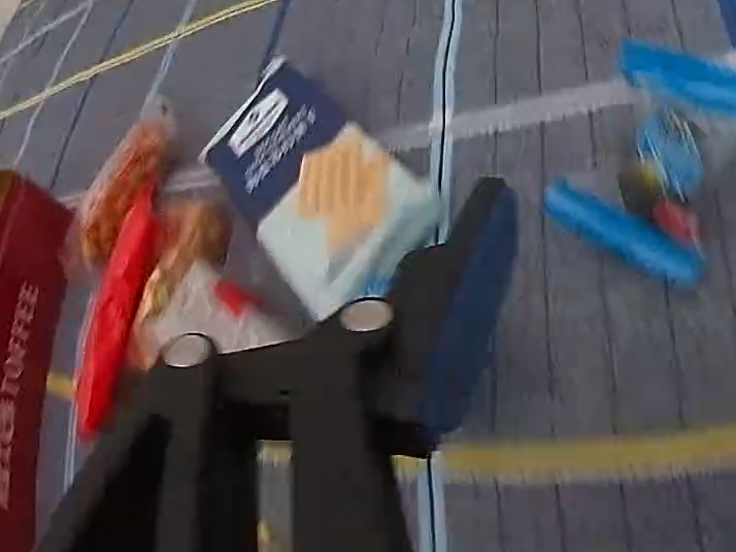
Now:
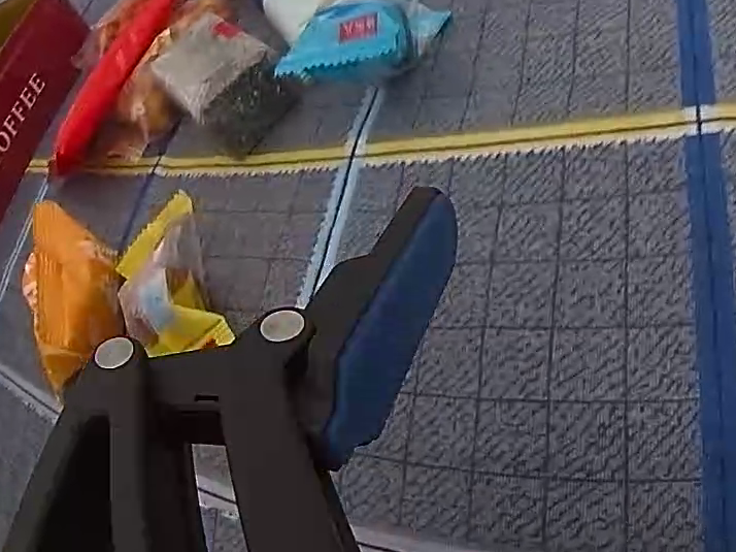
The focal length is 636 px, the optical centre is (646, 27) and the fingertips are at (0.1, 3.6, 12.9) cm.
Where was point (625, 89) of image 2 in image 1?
out of view
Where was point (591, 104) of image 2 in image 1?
[709, 415]
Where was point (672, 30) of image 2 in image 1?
out of view
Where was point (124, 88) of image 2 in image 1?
[128, 345]
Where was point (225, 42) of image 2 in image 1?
[232, 323]
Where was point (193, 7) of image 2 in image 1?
[178, 224]
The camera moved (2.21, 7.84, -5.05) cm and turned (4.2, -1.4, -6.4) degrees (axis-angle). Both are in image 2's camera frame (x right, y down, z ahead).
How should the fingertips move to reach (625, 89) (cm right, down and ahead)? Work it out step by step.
Same point in image 1: out of view, so can't triangulate
Estimated depth ≈ 17.5 cm
Right of the camera = (x − centre x) × depth ÷ focal length = (625 − 646) × 17.5 ÷ 636 = -0.6 cm
Down from the camera = (y − centre y) × depth ÷ focal length = (89 − 27) × 17.5 ÷ 636 = 1.7 cm
Offset = (right, down, depth) − fingertips = (-0.6, 1.7, 17.5) − (0.1, 3.6, 12.9) = (-0.7, -1.9, 4.6) cm
Between the fingers? no
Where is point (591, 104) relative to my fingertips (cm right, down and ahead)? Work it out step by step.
Same point in image 1: (709, 415)
Lens distortion: too large to triangulate
Estimated depth ≈ 17.3 cm
Right of the camera = (x − centre x) × depth ÷ focal length = (591 − 646) × 17.3 ÷ 636 = -1.5 cm
Down from the camera = (y − centre y) × depth ÷ focal length = (104 − 27) × 17.3 ÷ 636 = 2.1 cm
Offset = (right, down, depth) − fingertips = (-1.5, 2.1, 17.3) − (0.1, 3.6, 12.9) = (-1.6, -1.5, 4.4) cm
Between the fingers? no
